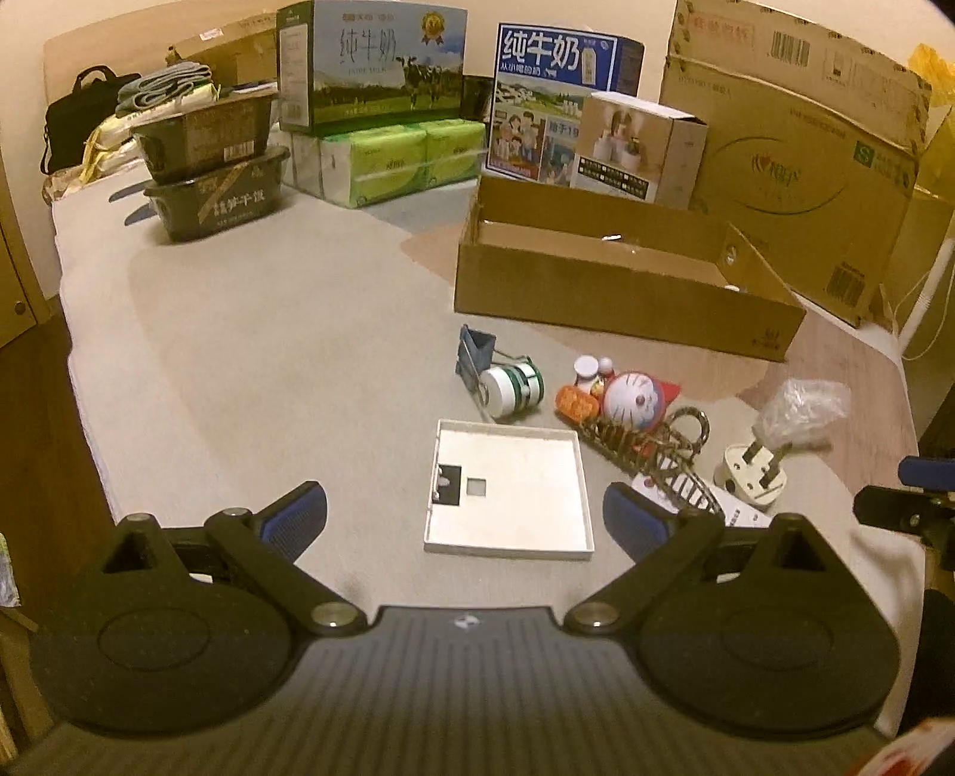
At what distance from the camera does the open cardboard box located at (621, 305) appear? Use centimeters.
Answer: 35.5
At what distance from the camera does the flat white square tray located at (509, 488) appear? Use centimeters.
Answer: 24.9
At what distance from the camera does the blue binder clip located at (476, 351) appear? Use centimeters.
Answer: 28.7
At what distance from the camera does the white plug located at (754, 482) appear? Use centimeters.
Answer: 23.9
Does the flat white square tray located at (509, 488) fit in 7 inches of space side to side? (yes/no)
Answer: Yes
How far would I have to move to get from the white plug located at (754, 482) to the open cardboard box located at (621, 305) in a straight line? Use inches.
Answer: 7.2
